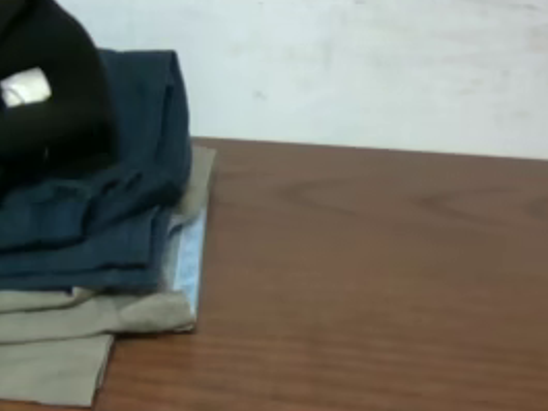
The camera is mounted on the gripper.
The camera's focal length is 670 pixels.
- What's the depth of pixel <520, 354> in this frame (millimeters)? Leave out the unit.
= 380
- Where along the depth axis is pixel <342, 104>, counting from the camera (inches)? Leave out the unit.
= 23.8
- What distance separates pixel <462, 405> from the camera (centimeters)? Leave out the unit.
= 33.9
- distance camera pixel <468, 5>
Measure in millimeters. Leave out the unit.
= 564
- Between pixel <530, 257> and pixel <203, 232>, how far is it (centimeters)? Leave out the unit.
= 23.4
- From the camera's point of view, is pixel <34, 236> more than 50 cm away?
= no
